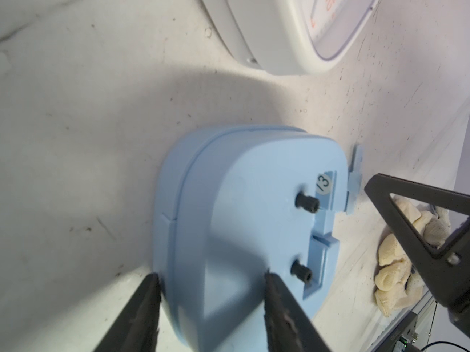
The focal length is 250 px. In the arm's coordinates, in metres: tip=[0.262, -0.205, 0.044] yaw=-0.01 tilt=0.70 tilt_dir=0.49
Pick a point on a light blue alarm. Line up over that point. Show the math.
Light blue alarm: pixel (233, 230)
Where the gripper would land: (214, 288)
Offset right in the image: about -0.001 m
Offset up in the image: about 0.028 m
Image right, in the arm's axes = (cos(yaw), sin(yaw)) = (cos(-0.01), sin(-0.01)) = (1.000, -0.010)
Image up, in the arm's axes = (-sin(yaw), cos(yaw)) = (0.010, 1.000)
Move = offset right * image right + offset up * image up = -0.001 * (1.000, -0.010) + 0.028 * (0.010, 1.000) = (-0.001, 0.028) m
Target = tip + move = (0.262, -0.205) + (-0.001, 0.028) = (0.261, -0.177) m
Length of the move = sqrt((-0.001)^2 + 0.028^2) = 0.028 m
Lined up before moving (within 0.02 m)? 0.028 >= 0.02, so no
